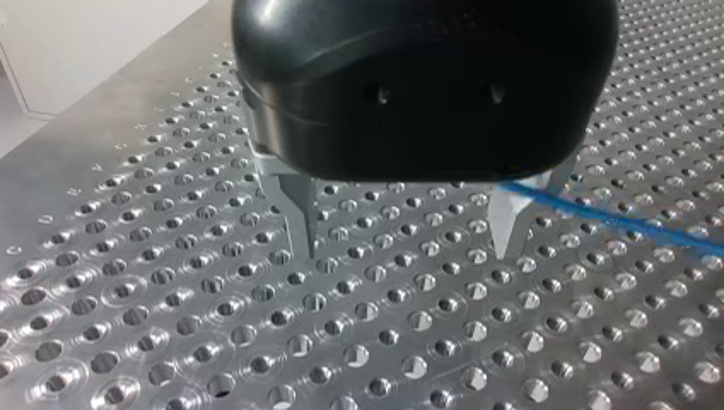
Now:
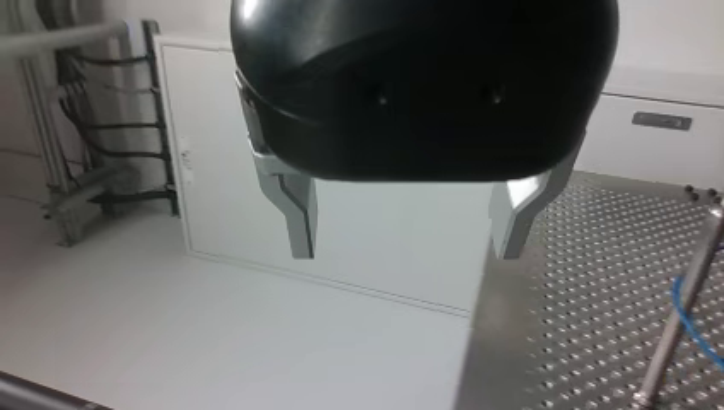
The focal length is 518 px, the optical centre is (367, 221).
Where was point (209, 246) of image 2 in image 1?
[47, 106]
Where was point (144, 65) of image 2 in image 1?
out of view
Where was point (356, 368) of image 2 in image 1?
hidden
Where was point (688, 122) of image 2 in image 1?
out of view
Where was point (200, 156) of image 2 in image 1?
out of view
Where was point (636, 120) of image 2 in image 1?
out of view
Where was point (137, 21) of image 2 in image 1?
out of view
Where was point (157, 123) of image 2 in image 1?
out of view
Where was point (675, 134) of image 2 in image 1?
out of view
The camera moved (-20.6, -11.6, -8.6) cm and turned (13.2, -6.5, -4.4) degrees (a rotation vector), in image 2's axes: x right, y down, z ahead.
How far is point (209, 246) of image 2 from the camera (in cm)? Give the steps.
Same point in image 1: (47, 106)
Lens distortion: small
With the camera's turn undone = (47, 106) rotated by (-13.2, 6.5, 4.4) degrees = (135, 210)
Parallax in x = 135 - 209 = -74 px
Pixels from centre = 135 - 367 = -232 px
Depth = (focal length * move right - pixels from centre * move ahead) / parallax = (518 * (-20.6) - (-232) * (-8.6)) / (-74) = (-10670.8 - 1995.2) / (-74) = -12666 / (-74) = 171.2 cm
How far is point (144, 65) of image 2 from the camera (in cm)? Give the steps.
Same point in image 1: out of view, so can't triangulate
Depth by eye ~ 169.8 cm
